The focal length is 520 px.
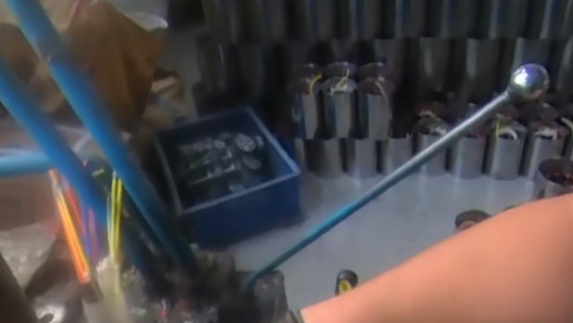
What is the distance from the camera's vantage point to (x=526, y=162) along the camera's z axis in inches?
52.09

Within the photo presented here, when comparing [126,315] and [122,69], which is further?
[122,69]

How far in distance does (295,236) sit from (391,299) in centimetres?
88.4

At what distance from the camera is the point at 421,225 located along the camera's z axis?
1.288 metres

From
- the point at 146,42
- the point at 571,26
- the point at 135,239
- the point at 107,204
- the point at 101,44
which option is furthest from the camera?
the point at 571,26

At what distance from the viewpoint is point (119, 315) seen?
583 millimetres

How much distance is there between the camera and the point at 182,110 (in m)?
1.462

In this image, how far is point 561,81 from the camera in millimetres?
1378

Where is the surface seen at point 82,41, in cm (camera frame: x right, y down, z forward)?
(-39.5, -23.2, 101.1)

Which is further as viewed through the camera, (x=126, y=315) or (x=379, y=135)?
(x=379, y=135)

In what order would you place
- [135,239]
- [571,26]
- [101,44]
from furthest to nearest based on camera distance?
[571,26] > [101,44] > [135,239]

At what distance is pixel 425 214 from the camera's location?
1.294m

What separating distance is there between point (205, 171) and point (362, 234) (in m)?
0.424

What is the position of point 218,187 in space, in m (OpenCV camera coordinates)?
(-0.172, 0.067, 1.322)

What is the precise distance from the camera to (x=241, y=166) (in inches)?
53.06

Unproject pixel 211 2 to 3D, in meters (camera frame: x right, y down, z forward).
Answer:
(-0.189, -0.402, 1.324)

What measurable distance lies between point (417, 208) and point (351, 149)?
22.0 centimetres

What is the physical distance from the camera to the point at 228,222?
1.179 m

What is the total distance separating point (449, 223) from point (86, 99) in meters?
1.032

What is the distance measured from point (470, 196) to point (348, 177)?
313mm

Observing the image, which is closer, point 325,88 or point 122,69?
point 122,69

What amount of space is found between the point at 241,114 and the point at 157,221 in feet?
2.888

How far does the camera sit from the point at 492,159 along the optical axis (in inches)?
51.61
